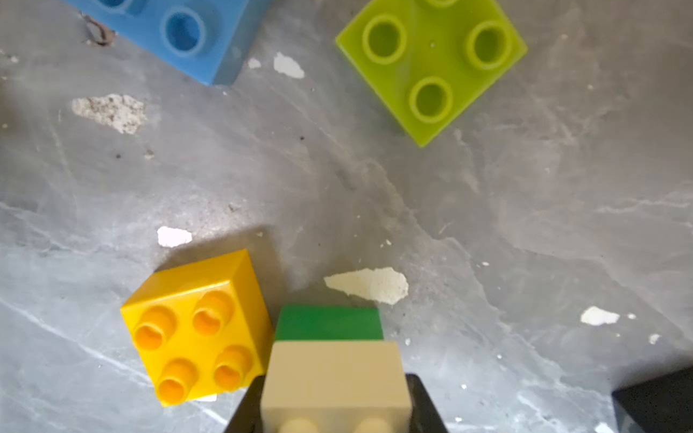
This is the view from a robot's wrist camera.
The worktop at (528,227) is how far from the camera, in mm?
119
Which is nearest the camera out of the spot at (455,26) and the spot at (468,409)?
spot at (455,26)
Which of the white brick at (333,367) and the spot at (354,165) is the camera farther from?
spot at (354,165)
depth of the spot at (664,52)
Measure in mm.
104
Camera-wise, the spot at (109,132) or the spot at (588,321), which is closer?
spot at (109,132)
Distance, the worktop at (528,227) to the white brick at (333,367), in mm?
76
